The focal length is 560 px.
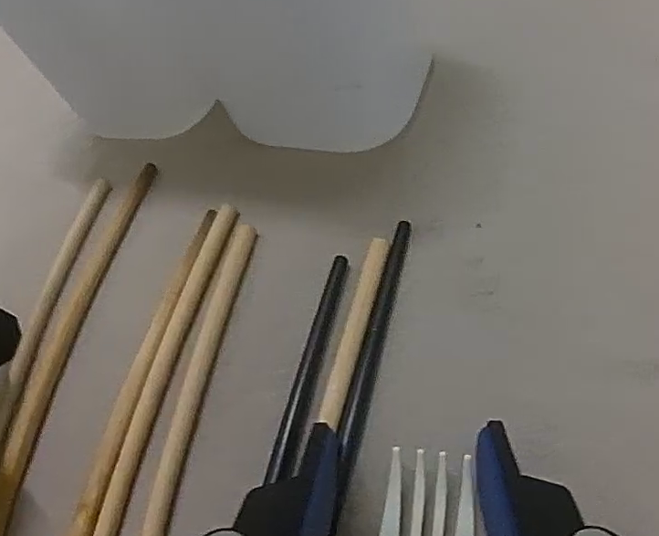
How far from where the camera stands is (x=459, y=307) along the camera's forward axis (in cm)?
14.1

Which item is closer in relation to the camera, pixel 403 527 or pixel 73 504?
pixel 403 527

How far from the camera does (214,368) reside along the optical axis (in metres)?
0.153

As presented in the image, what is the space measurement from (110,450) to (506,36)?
0.625ft

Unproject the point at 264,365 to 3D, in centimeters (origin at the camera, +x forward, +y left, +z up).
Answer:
(14.9, 1.8, -2.6)

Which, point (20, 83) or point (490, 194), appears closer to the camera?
point (490, 194)

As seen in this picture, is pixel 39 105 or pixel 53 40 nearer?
pixel 53 40

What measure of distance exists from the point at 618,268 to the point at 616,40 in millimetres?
97

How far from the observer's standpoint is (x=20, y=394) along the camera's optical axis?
169 millimetres

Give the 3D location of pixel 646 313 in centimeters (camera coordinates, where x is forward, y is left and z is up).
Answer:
(12.6, -8.0, -1.1)

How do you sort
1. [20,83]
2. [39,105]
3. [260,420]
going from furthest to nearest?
[20,83], [39,105], [260,420]

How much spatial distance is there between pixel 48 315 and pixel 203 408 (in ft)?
0.253

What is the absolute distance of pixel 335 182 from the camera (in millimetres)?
172

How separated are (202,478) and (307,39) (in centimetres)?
11.5

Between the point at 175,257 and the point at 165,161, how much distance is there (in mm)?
44

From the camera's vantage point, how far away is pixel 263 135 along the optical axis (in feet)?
0.581

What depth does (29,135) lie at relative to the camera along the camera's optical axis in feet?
0.792

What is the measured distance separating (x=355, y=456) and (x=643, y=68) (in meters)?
0.158

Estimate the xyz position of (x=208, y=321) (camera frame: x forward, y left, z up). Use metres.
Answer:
(0.156, 0.034, -0.015)

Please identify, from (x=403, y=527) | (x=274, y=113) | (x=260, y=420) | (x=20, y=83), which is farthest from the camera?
(x=20, y=83)

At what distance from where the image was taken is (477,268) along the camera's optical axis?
145 millimetres

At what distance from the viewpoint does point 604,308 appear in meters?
0.130

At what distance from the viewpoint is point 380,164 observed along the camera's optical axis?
0.171m
